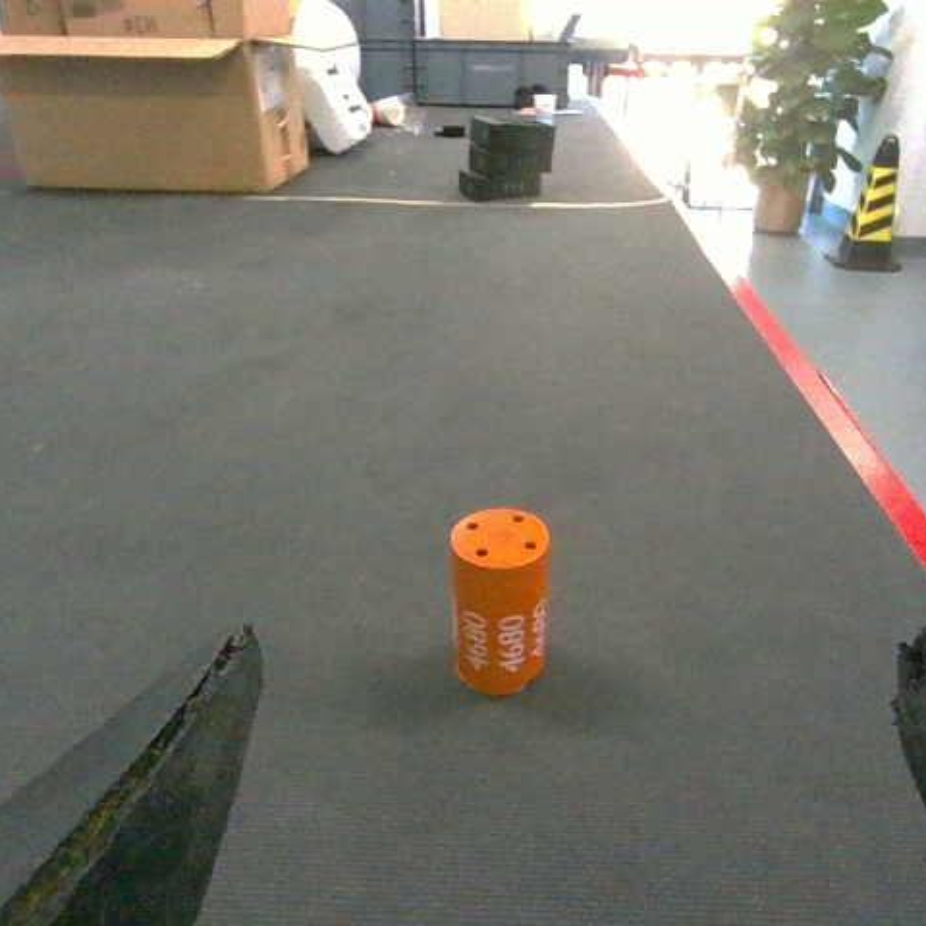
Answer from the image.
Operator: Check whether the orange cap lies right of the TCP. Yes or no?
Robot: No.
Operator: Could you estimate how far the orange cap is from the camera?
Robot: 34.3 centimetres.
